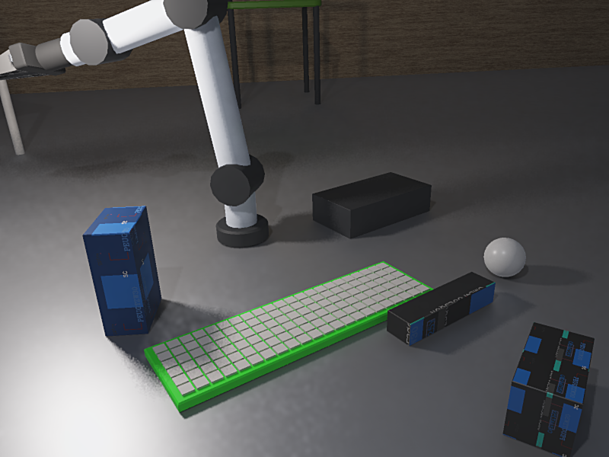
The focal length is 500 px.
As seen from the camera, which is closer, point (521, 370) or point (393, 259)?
point (521, 370)

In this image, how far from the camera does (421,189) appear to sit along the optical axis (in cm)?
110.7

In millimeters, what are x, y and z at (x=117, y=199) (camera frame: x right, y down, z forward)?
(-475, -75, 1284)

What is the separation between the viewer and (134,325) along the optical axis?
737 millimetres

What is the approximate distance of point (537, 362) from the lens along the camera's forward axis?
21.56 inches

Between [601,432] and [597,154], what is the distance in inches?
47.16

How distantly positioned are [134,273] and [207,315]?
0.14m

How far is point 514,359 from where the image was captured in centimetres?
66.7

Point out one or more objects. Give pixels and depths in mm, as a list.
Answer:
- keyboard (277,333): 709 mm
- box (549,389): 510 mm

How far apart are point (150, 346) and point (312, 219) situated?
52.0cm

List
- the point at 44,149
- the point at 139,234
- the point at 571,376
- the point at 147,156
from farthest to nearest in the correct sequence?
1. the point at 44,149
2. the point at 147,156
3. the point at 139,234
4. the point at 571,376

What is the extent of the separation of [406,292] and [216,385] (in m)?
0.34

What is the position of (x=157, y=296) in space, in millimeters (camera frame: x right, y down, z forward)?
(-235, 109, 811)

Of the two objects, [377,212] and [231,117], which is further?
[377,212]

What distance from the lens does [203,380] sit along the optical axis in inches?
24.53

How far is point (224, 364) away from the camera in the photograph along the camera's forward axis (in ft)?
2.13

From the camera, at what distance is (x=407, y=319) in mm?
696

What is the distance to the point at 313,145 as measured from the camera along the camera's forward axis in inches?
67.79
